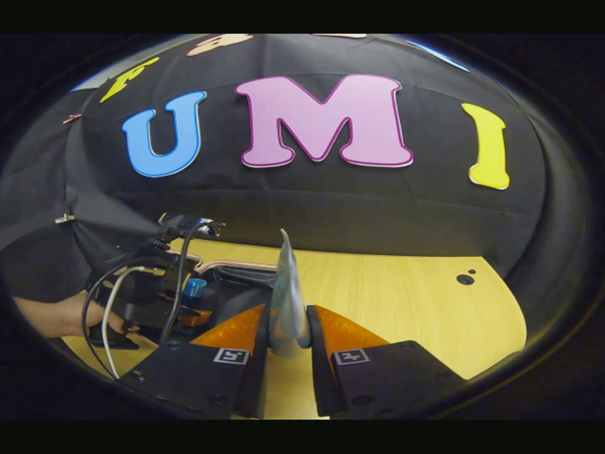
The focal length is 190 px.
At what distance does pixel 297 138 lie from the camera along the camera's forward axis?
0.367 metres

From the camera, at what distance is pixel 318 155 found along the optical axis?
386 mm

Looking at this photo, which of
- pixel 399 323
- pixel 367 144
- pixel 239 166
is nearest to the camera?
pixel 399 323

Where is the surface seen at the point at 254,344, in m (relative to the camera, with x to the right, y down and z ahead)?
(-0.023, 0.066, 0.075)

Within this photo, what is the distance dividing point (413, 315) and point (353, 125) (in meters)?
0.456

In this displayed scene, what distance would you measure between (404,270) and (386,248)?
0.320 ft

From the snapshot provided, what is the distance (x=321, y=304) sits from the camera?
35.5cm

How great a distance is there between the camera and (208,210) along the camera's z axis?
51.6 cm

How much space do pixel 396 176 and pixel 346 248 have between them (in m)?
0.269

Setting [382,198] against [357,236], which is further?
[357,236]

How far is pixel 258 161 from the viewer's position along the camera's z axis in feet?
1.341

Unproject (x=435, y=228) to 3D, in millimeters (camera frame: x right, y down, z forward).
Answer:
(384, -6, 439)

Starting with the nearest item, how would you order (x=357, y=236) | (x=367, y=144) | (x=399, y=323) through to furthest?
(x=399, y=323), (x=367, y=144), (x=357, y=236)

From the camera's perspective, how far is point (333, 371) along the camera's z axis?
5.4cm

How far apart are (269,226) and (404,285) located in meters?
0.398

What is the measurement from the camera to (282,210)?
0.485 metres

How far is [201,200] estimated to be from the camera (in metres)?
0.493

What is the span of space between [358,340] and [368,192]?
39.5cm

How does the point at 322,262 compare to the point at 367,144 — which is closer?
the point at 367,144

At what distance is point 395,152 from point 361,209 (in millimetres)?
184

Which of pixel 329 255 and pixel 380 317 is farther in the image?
pixel 329 255

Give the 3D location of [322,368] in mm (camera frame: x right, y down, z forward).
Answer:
(10, 67, 58)

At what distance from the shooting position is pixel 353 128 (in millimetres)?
338
